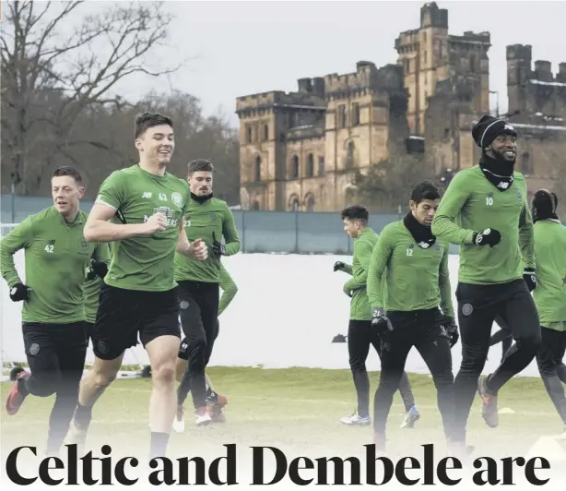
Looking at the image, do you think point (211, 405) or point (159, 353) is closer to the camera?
point (159, 353)

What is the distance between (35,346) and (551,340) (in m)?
3.82

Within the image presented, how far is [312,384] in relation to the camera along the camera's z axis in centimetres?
1694

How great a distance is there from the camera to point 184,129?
54594 mm

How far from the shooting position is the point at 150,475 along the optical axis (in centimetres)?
767

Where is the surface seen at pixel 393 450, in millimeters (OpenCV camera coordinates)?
(742, 1381, 9672)

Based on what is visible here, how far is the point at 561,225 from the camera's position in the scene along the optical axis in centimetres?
1121

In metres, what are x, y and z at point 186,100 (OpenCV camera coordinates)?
(-3.10, -4.68, 46.25)

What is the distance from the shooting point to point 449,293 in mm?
9648

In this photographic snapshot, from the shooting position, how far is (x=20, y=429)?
36.8 feet

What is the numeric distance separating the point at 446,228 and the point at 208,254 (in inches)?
120

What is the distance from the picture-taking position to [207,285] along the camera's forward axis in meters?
11.3

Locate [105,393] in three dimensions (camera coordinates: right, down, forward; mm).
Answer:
(-1872, 1560, 15148)

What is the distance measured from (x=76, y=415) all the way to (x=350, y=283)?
3287mm

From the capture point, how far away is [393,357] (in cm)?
944

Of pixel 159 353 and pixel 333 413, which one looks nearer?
pixel 159 353

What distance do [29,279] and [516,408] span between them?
5577mm

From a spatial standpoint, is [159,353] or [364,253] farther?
[364,253]

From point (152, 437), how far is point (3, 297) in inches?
446

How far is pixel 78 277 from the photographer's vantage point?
944 cm

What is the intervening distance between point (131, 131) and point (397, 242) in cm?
4140

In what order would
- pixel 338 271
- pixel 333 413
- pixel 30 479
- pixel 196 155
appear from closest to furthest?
1. pixel 30 479
2. pixel 333 413
3. pixel 338 271
4. pixel 196 155

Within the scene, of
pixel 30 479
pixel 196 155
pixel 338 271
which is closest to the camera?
pixel 30 479
